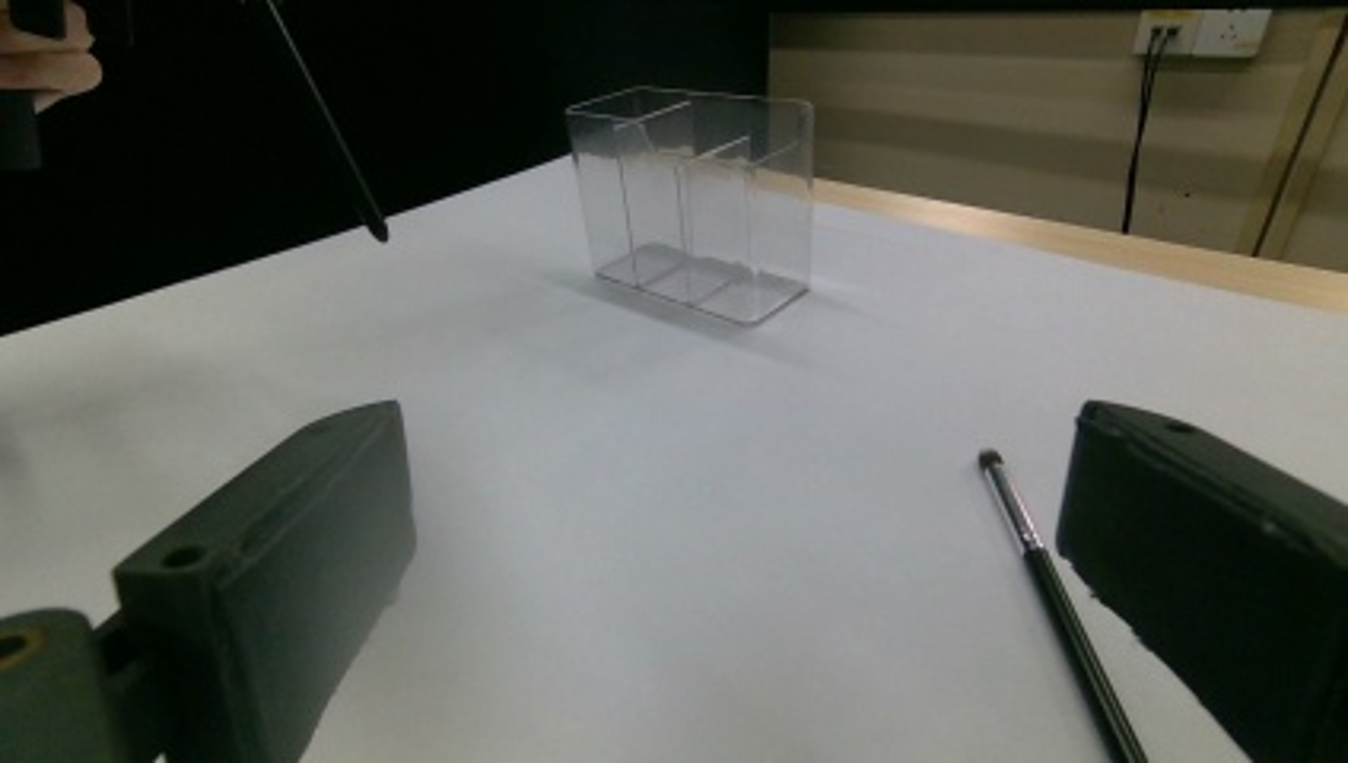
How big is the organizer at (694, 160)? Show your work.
True span: about 12.9 cm
Opposite edges: (582, 200), (808, 209)
Span in pixels = sqrt((808 - 582)^2 + (209 - 200)^2) = 226 px
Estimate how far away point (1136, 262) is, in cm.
42.3
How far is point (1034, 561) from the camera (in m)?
0.211
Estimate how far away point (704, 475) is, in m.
0.267
